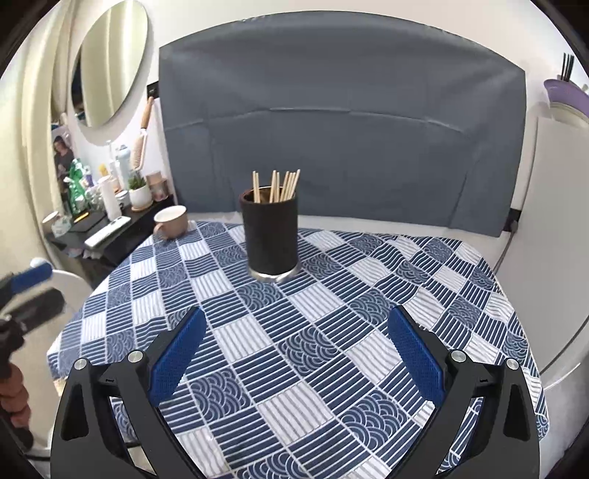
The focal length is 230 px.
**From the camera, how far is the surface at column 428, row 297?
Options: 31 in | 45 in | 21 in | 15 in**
15 in

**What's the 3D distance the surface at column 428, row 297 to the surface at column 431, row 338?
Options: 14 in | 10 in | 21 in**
14 in

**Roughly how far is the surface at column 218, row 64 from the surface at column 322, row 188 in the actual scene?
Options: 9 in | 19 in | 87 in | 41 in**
19 in

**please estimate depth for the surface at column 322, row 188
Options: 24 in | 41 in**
24 in

